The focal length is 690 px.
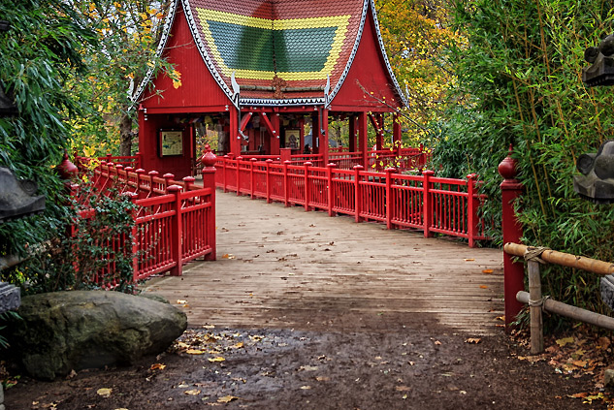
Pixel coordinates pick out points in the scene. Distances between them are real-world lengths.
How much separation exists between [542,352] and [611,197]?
2.56 metres

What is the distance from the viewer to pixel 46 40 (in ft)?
19.3

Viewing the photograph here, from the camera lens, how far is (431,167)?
13869 millimetres

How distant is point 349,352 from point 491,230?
3.51m

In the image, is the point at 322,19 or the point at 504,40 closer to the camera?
the point at 504,40

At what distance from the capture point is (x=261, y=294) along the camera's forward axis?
832cm

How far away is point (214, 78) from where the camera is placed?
2084 cm

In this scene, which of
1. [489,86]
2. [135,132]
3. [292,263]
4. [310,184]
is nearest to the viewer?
[489,86]

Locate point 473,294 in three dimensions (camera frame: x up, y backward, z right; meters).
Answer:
(-1.02, -8.11, 1.92)

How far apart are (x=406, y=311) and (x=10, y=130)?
437 cm

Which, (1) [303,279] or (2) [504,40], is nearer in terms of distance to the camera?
(2) [504,40]

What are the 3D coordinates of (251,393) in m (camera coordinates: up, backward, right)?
(-1.38, -5.17, -0.41)

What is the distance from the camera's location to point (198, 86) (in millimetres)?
21419

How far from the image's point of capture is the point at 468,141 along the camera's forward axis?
8.79m

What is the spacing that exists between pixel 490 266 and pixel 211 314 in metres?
4.17

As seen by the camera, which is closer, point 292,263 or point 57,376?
point 57,376

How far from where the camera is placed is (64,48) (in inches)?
234

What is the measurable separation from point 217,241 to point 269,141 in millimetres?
15676

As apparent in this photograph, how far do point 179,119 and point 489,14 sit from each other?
18.4 metres

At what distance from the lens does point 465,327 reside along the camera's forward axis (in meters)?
6.84

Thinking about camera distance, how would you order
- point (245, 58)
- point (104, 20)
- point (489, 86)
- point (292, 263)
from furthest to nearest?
point (245, 58), point (292, 263), point (104, 20), point (489, 86)

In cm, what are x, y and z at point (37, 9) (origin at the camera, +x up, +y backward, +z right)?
(153, -529, -211)

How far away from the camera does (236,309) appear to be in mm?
7642
